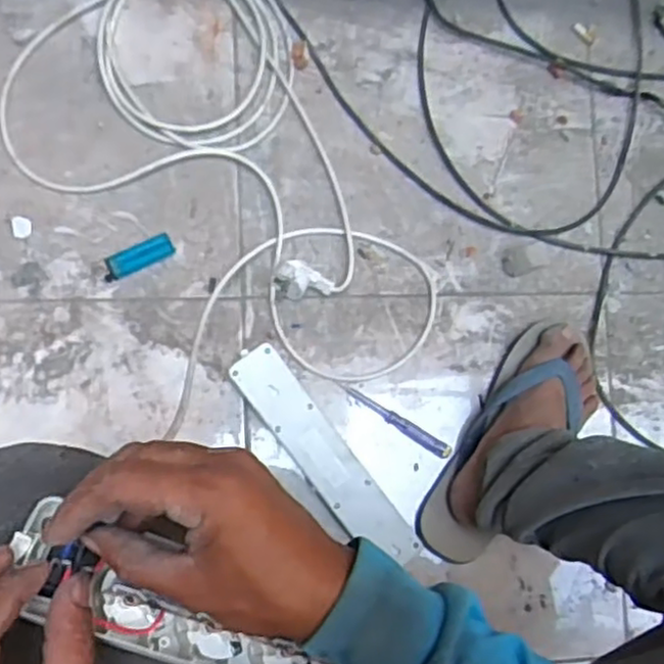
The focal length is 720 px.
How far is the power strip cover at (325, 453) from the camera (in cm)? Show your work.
Edges: (244, 354), (402, 563)
Actual size across the line of sight: about 27.1 cm
Apparent size = sqrt((402 - 244)^2 + (563 - 354)^2) = 262 px
Depth = focal length * actual size / apparent size = 720 * 27.1 / 262 = 74.5 cm
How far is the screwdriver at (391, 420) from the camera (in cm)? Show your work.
Edges: (343, 387), (450, 454)
Actual size across the line of sight: about 13.4 cm
Apparent size = sqrt((450 - 343)^2 + (454 - 387)^2) = 126 px
Depth = focal length * actual size / apparent size = 720 * 13.4 / 126 = 76.6 cm
